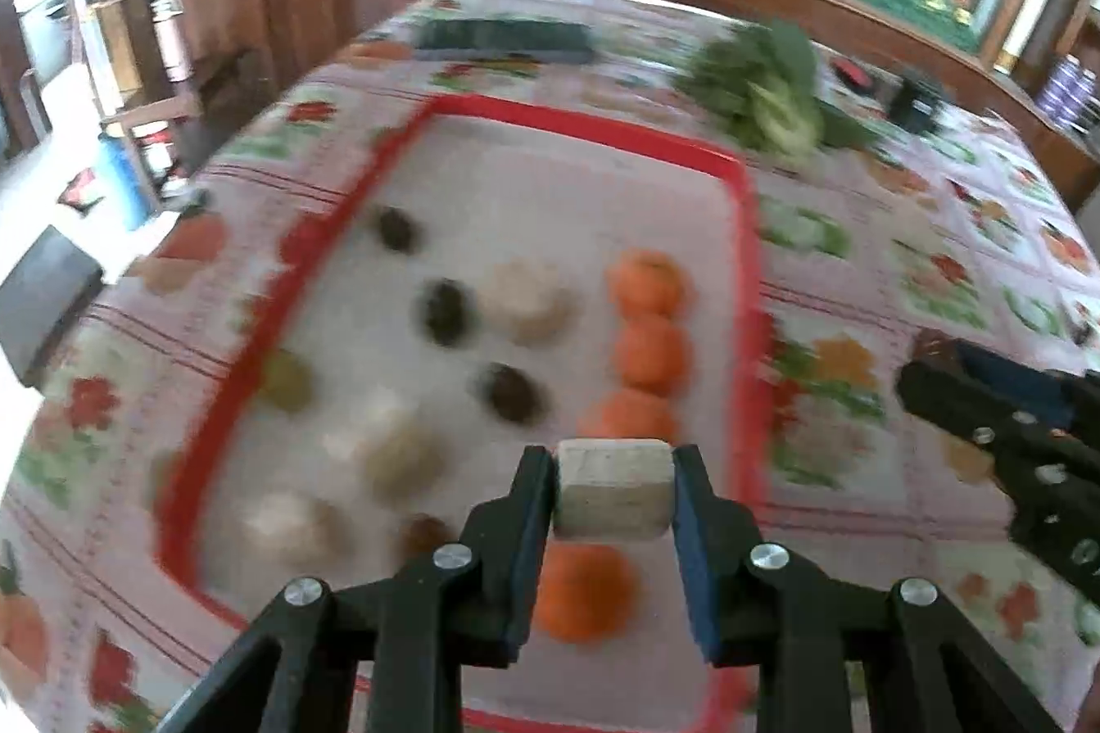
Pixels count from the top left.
Operator: Would you mind estimating how wide the dark wrinkled fruit @ 513,395 is? A rough figure will do.
Robot: ~0.03 metres.
Operator: So how far away from us is the red-rimmed tray @ 194,484 in this picture? A rough figure will do.
Robot: ~0.14 metres.
Operator: What depth would a depth sensor at the camera report for the dark wrinkled fruit @ 513,395? A rough figure will do.
Robot: ~0.19 metres.
